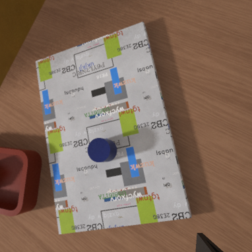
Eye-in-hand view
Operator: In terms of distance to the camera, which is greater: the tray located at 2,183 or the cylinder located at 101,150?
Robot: The tray.
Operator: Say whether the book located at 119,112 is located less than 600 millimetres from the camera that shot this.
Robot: Yep.
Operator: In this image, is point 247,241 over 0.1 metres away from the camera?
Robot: Yep.
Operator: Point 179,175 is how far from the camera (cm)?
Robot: 30.4 centimetres.
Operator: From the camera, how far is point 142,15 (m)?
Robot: 0.352 metres.
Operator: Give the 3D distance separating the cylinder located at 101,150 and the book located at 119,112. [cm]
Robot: 5.6 centimetres.
